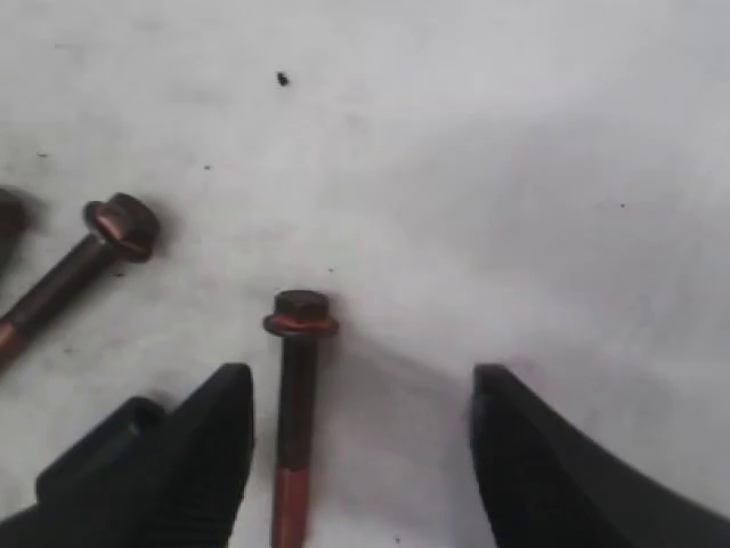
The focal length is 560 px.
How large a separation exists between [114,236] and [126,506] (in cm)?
9.4

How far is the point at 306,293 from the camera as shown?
0.513 feet

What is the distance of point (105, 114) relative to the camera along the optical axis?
16.0 centimetres

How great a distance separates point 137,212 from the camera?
15.1 cm

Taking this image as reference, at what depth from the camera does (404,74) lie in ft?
0.519

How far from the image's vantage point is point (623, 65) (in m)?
0.157

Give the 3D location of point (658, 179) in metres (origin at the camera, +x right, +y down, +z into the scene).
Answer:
(0.083, -0.020, 0.159)

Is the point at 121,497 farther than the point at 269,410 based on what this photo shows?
No

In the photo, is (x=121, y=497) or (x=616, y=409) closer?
(x=121, y=497)

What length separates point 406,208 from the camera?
16.1 centimetres

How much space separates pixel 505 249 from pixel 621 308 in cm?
3.7

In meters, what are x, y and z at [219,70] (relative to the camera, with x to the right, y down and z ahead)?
(-0.041, -0.051, 0.159)

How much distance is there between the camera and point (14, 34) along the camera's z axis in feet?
0.521

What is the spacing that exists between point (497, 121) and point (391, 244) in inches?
1.82

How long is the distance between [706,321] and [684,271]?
0.052 ft

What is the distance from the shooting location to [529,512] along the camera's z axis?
87 mm

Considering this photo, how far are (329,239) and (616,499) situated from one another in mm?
106

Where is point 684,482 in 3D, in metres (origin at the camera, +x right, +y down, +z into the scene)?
(0.093, 0.068, 0.164)

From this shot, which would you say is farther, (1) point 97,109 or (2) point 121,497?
(1) point 97,109

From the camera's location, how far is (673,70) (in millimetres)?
157

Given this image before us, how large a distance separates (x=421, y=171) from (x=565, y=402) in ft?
0.260
